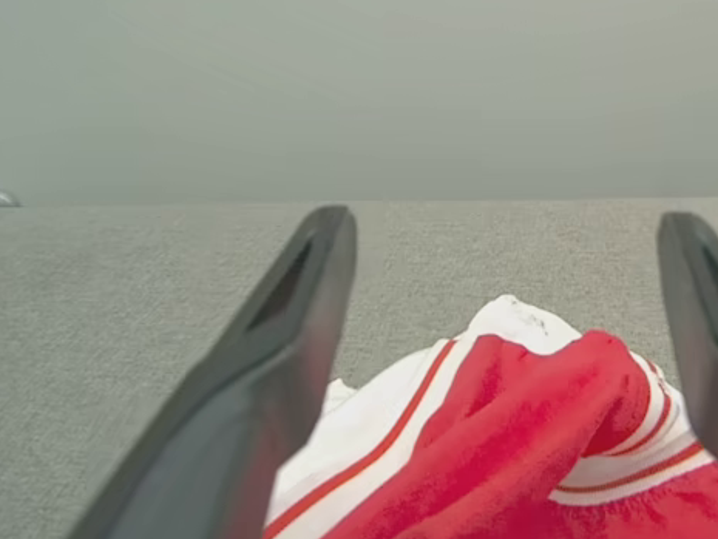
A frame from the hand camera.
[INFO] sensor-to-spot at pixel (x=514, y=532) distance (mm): 208
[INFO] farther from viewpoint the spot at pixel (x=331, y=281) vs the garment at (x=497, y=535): garment at (x=497, y=535)
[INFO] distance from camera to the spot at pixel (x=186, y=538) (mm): 70
